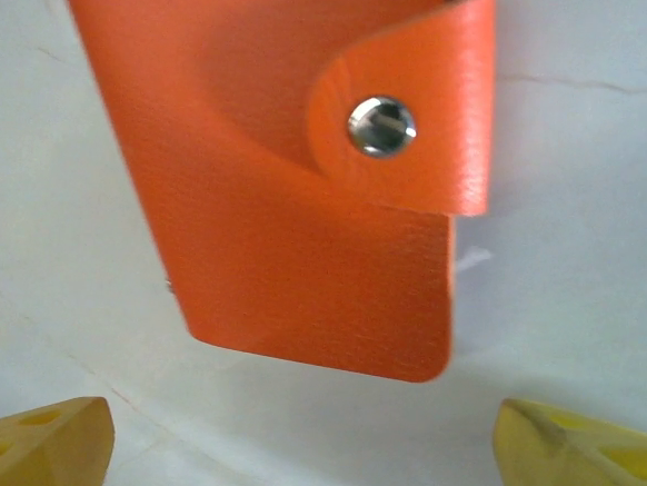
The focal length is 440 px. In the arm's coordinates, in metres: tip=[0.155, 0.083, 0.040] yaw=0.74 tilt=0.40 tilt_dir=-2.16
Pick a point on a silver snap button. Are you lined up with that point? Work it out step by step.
Silver snap button: at (380, 125)
Spot straight below the gripper: (346, 334)
Error right in the picture ≈ 0.008 m
Error up in the picture ≈ 0.061 m
Picture right, in the arm's axes = (cos(yaw), sin(yaw)) = (cos(0.74), sin(0.74)) = (0.738, 0.674)
Picture up, in the arm's axes = (-sin(yaw), cos(yaw)) = (-0.674, 0.738)
Move = error right × picture right + error up × picture up = 0.008 × (0.738, 0.674) + 0.061 × (-0.674, 0.738) = (-0.035, 0.050) m
Goal = tip + move = (0.155, 0.083) + (-0.035, 0.050) = (0.120, 0.133) m
Length of the move = √((-0.035)² + 0.050²) = 0.061 m
Lined up (within 0.02 m)? 0.061 ≥ 0.02, so no
